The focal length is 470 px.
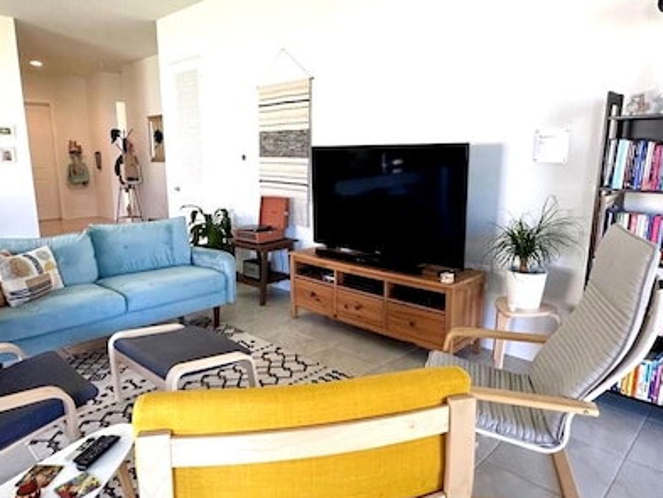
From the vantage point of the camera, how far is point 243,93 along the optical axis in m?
4.53

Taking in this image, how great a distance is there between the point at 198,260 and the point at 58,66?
628cm

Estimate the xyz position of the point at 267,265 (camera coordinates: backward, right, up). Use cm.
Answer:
(-421, -59, -15)

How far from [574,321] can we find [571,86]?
4.56ft

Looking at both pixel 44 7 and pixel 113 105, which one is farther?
pixel 113 105

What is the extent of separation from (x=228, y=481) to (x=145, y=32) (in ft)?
20.9

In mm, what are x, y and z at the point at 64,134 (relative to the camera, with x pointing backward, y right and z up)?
(-8543, -5019, 2154)

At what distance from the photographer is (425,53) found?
10.4 feet

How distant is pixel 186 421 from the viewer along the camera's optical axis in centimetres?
70

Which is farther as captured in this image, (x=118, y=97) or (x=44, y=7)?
(x=118, y=97)

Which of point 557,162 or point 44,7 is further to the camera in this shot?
point 44,7

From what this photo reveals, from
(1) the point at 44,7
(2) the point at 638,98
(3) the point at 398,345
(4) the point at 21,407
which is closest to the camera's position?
(4) the point at 21,407

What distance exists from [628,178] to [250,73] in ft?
10.9

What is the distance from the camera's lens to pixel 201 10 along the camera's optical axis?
4.79 m

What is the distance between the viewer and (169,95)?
17.9ft

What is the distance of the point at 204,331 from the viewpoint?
248 centimetres

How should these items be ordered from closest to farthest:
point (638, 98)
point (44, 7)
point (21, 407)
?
point (21, 407)
point (638, 98)
point (44, 7)

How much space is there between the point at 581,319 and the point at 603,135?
1100 millimetres

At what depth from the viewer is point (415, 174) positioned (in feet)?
9.91

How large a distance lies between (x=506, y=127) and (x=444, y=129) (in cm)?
43

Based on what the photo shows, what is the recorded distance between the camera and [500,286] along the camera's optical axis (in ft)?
10.3

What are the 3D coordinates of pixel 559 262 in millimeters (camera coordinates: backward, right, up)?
(-2814, 1344, -78)

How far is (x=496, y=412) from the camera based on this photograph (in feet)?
5.76
